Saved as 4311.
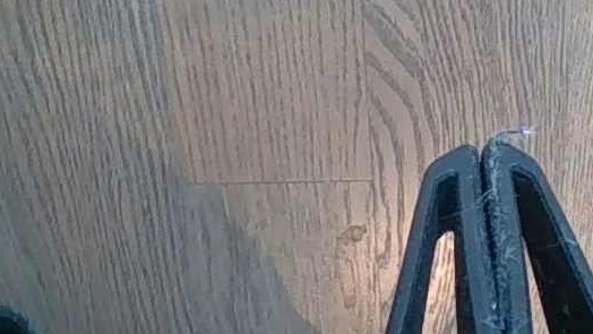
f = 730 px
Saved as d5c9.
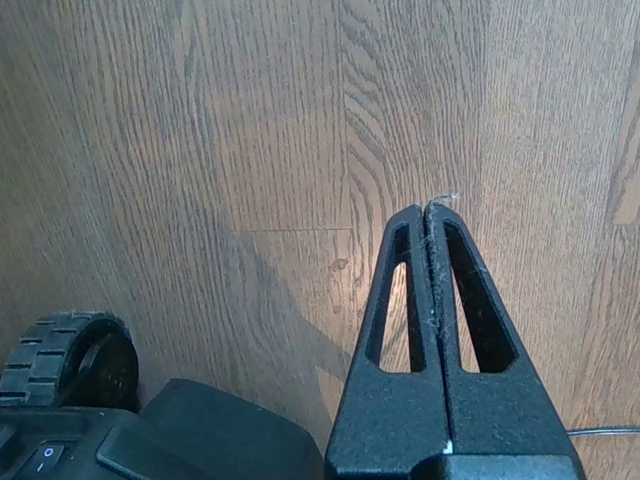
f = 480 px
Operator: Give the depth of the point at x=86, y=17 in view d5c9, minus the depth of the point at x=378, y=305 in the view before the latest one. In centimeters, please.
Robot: -7.4
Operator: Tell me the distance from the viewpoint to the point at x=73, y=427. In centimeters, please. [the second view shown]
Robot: 38.3
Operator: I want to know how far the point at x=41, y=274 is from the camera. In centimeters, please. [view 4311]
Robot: 55.7
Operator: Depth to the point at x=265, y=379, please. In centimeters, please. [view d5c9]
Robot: 57.7
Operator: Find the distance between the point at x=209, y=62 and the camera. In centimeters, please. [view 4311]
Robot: 47.3
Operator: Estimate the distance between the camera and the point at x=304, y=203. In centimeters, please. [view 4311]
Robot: 49.6
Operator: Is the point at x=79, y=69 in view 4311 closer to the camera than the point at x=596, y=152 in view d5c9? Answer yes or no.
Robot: no
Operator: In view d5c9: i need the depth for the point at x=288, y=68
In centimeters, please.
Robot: 43.0
